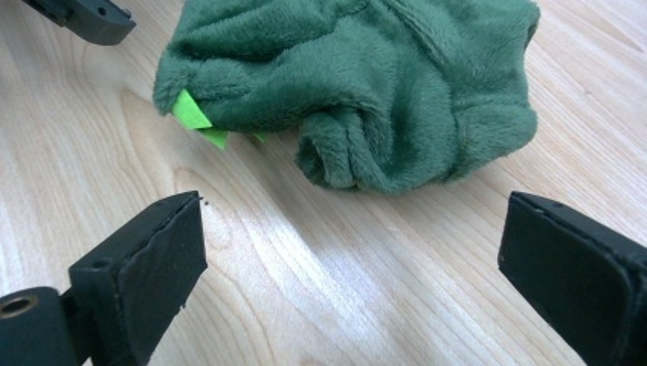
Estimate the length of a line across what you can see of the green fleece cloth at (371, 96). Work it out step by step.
Physical span ≈ 13.7 cm
Edge pixels: (154, 96), (527, 96)
Apparent span = 527 − 154 = 373 px
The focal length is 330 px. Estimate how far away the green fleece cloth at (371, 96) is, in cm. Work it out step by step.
Distance from the camera = focal length × physical span / apparent span = 330 × 13.7 / 373 = 12.1 cm
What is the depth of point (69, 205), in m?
0.137
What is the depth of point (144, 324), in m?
0.066
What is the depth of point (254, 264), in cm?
13.2
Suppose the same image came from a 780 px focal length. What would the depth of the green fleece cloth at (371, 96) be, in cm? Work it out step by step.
Distance from the camera = focal length × physical span / apparent span = 780 × 13.7 / 373 = 28.6 cm
